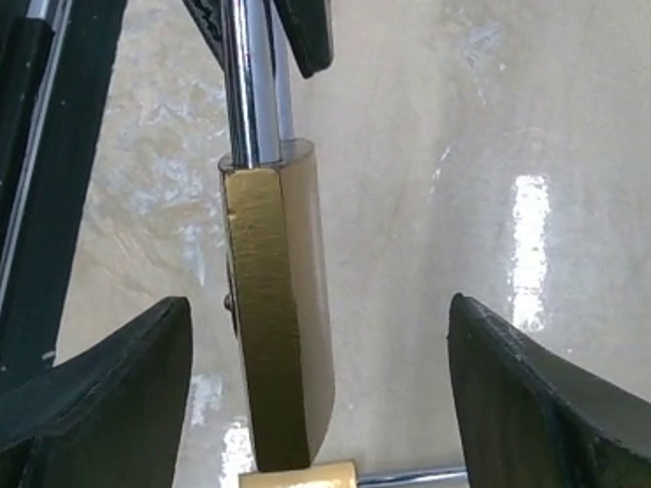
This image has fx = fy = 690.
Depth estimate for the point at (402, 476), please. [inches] I'd estimate 10.4 in.
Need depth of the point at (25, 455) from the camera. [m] Looks like 0.070 m.
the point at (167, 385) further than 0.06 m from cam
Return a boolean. true
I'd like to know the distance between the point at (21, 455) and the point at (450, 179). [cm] Looks like 24.6 cm.
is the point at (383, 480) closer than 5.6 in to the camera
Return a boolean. false
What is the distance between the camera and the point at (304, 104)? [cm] Roughly 31.5 cm.
